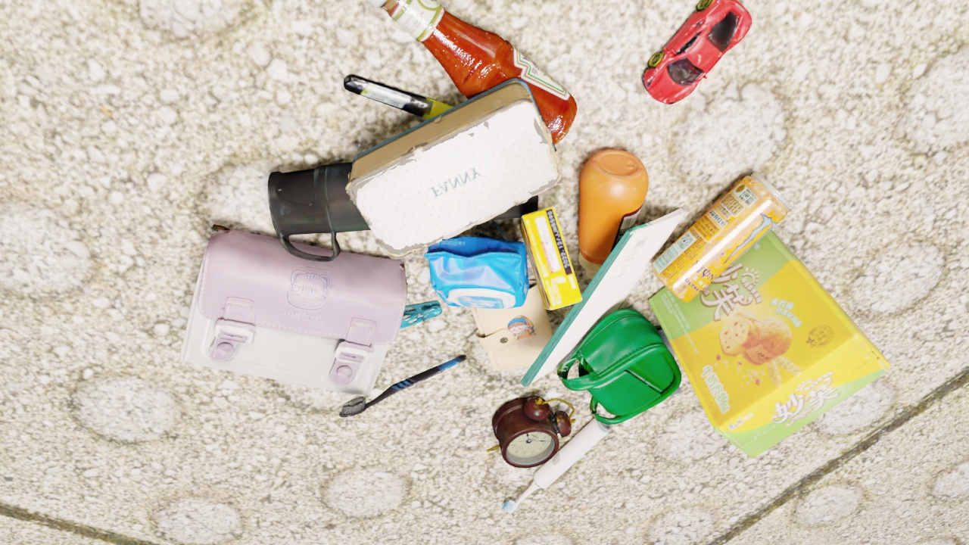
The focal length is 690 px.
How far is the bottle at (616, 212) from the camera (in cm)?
70.8
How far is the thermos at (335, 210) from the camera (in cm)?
65.5
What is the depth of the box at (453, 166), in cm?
57.9
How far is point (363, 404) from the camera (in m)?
0.757
